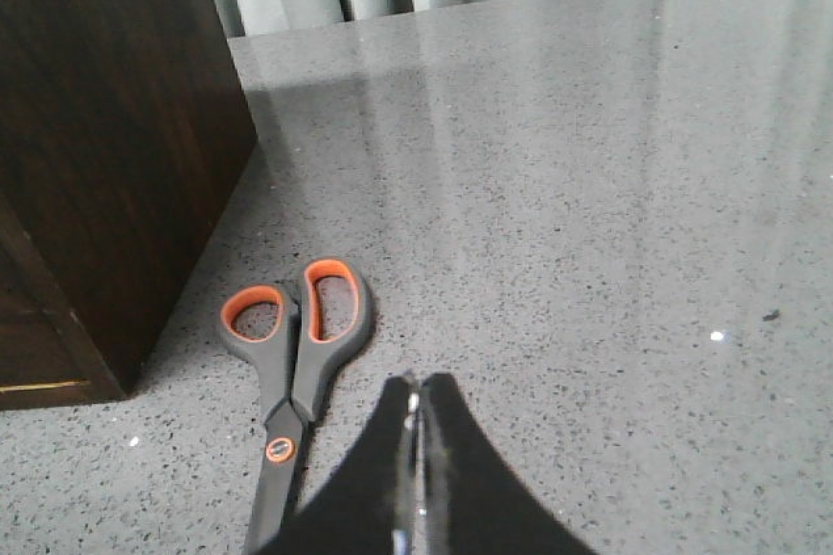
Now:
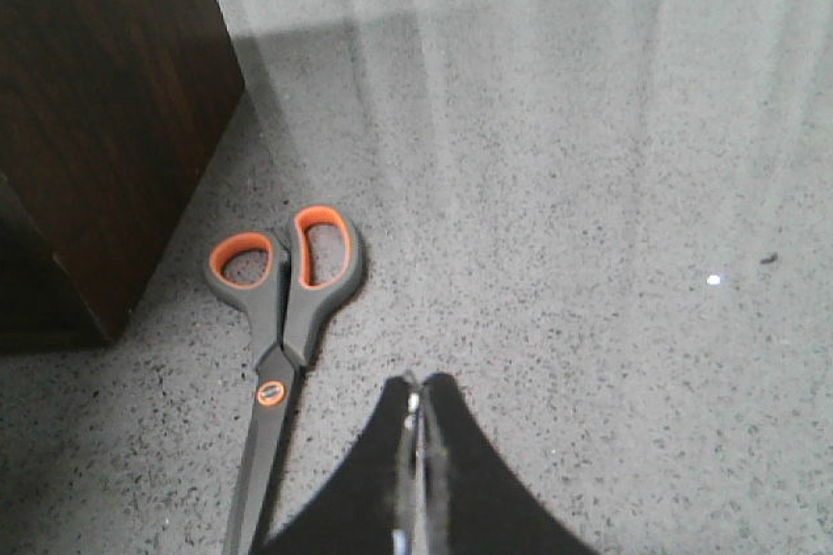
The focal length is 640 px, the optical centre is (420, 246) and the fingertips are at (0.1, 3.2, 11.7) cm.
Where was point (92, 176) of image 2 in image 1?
[110, 232]
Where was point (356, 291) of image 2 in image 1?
[364, 345]
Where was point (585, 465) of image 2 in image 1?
[592, 526]
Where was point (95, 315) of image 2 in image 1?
[108, 368]
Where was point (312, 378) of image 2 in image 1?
[320, 434]
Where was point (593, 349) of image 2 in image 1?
[599, 406]
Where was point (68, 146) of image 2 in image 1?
[88, 203]
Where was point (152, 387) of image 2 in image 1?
[163, 442]
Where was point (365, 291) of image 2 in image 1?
[373, 345]
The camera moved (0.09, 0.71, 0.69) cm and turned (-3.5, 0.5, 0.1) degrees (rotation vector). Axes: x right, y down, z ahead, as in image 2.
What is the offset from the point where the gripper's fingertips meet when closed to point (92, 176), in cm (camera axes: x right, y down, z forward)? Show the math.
Match in image 1: (110, 232)
Lens distortion: small
With the camera's turn undone = (110, 232) rotated by (3.5, -0.5, -0.1) degrees = (102, 193)
Parallax in y = 193 - 176 = 17 px
Pixels from centre = 193 - 246 = -53 px
Depth = (focal length * move down - pixels from centre * move ahead) / parallax = (640 * 0.71 - (-53) * 0.69) / 17 = (454.4 - (-36.57)) / 17 = 490.97 / 17 = 28.9 cm
Right of the camera = (x - centre x) * depth / focal length = (92 - 420) * 28.9 / 640 = -14.8 cm
Down from the camera = (y - centre y) * depth / focal length = (176 - 246) * 28.9 / 640 = -3.2 cm
From the fingertips = (right, down, depth) - fingertips = (-14.8, -3.2, 28.9) - (0.1, 3.2, 11.7) = (-14.9, -6.4, 17.2) cm
Would the fingertips close on that exact spot? no
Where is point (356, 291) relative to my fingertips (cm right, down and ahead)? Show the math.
Match in image 1: (364, 345)
Lens distortion: small
With the camera's turn undone = (364, 345) rotated by (3.5, -0.5, -0.1) degrees = (359, 305)
Parallax in y = 305 - 291 = 14 px
Pixels from centre = 305 - 246 = 59 px
Depth = (focal length * move down - pixels from centre * move ahead) / parallax = (640 * 0.71 - 59 * 0.69) / 14 = (454.4 - 40.71) / 14 = 413.69 / 14 = 29.5 cm
Right of the camera = (x - centre x) * depth / focal length = (356 - 420) * 29.5 / 640 = -3.0 cm
Down from the camera = (y - centre y) * depth / focal length = (291 - 246) * 29.5 / 640 = 2.1 cm
From the fingertips = (right, down, depth) - fingertips = (-3.0, 2.1, 29.5) - (0.1, 3.2, 11.7) = (-3.1, -1.1, 17.8) cm
Would the fingertips close on that exact spot? no
